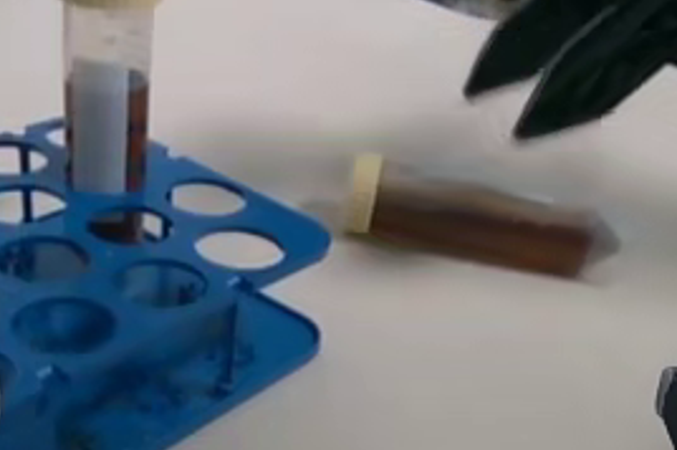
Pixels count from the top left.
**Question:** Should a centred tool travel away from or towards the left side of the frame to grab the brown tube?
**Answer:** away from

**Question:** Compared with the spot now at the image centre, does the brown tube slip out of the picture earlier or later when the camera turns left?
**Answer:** earlier

